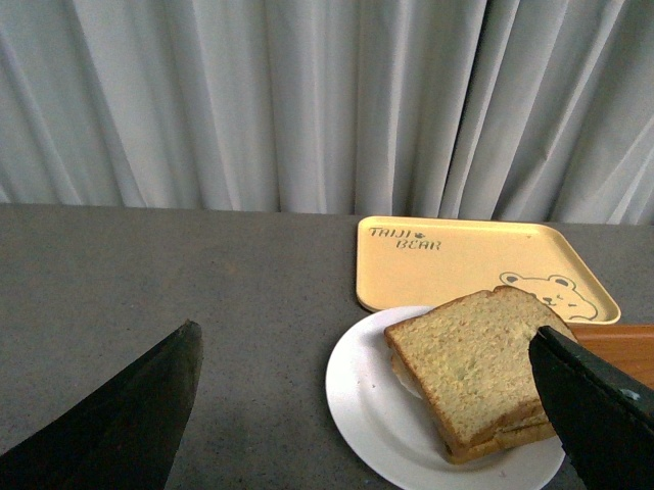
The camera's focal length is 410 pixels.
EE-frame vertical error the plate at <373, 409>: Down by 230 mm.
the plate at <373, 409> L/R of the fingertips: Right.
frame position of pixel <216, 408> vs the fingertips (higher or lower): Lower.
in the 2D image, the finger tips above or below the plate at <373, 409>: Above.
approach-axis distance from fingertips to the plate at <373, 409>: 162 mm.
